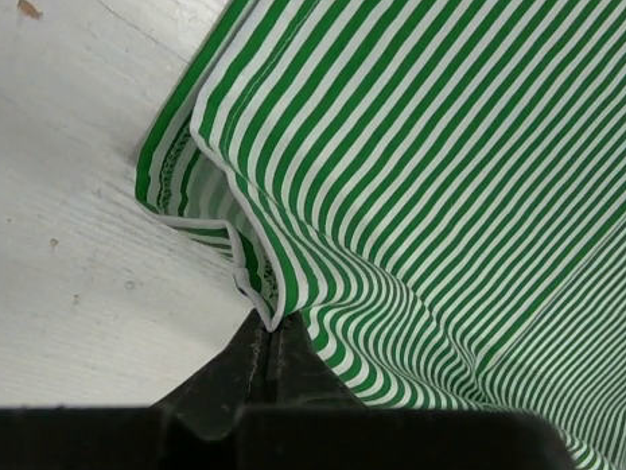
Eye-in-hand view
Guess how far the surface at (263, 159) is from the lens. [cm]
About 21.1 centimeters.
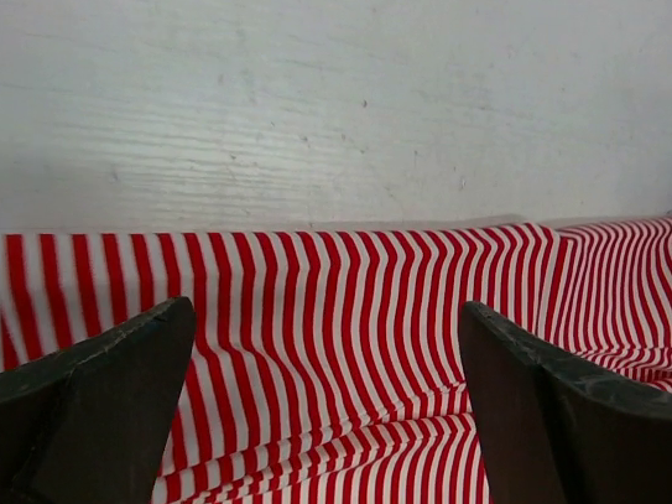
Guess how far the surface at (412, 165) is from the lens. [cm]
About 24.0 centimeters.
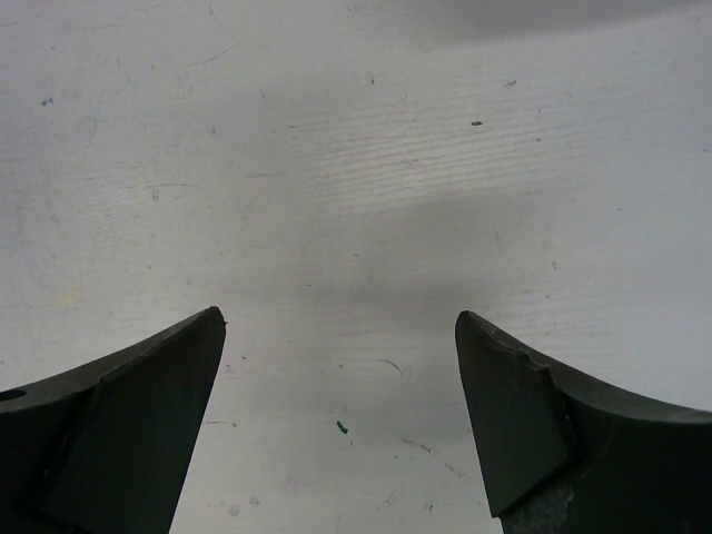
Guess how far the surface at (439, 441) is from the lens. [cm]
About 22.4 centimeters.
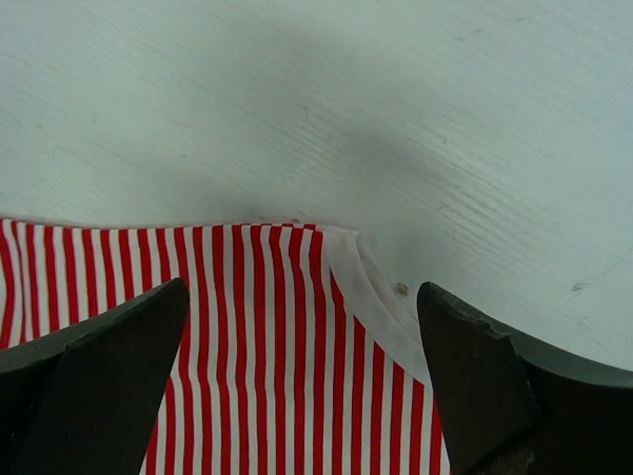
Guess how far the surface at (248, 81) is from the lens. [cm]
About 16.8 centimeters.
